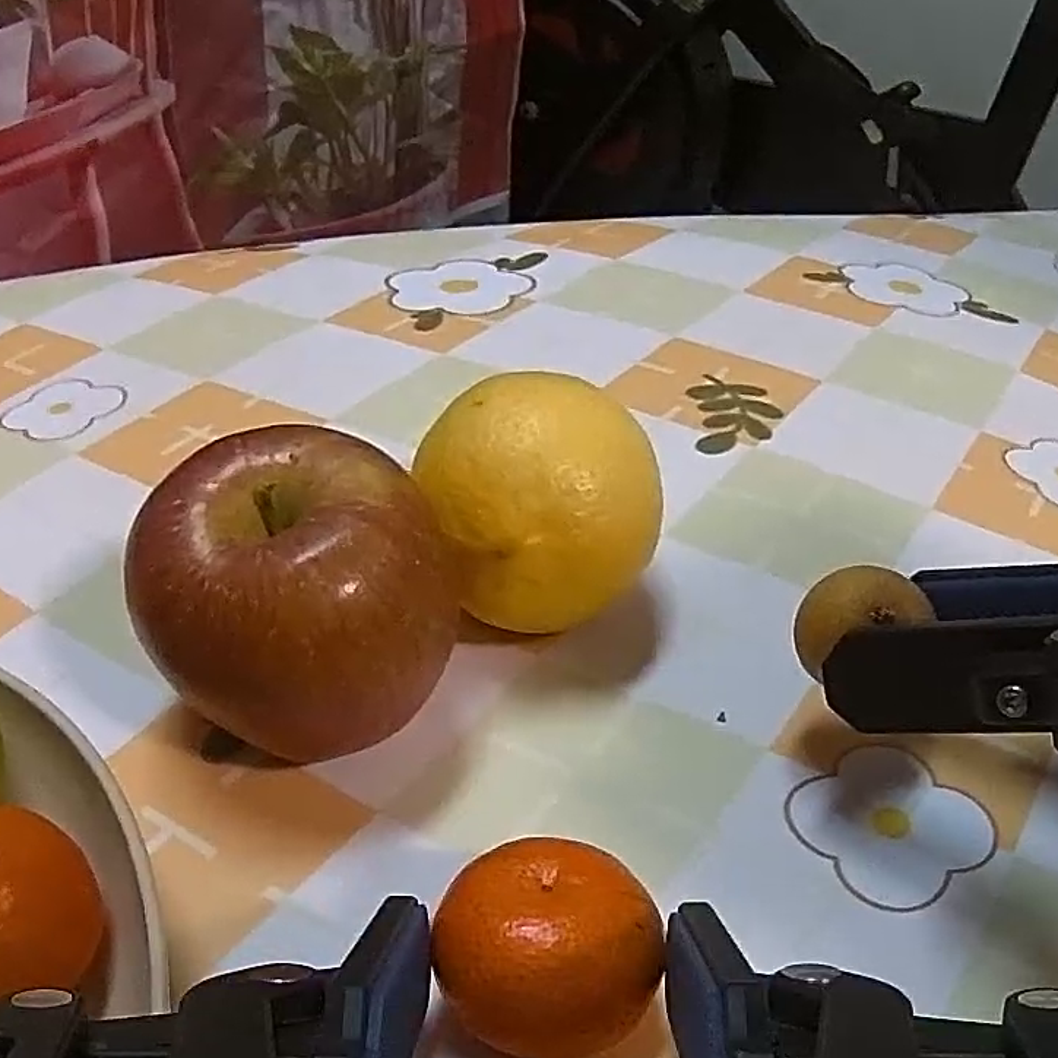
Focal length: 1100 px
If the arm picks up objects in order from the right of the image to the left, which does it grab first, the exercise bike located at (632, 119) or the apple located at (290, 580)?
The exercise bike.
Which of the two gets the smaller horizontal pixel coordinate, the exercise bike located at (632, 119) or the apple located at (290, 580)?
The apple.
Advising a photographer using on-camera flash on two matching objects: which risks being underexposed, the apple located at (290, 580) or the exercise bike located at (632, 119)?
The exercise bike.
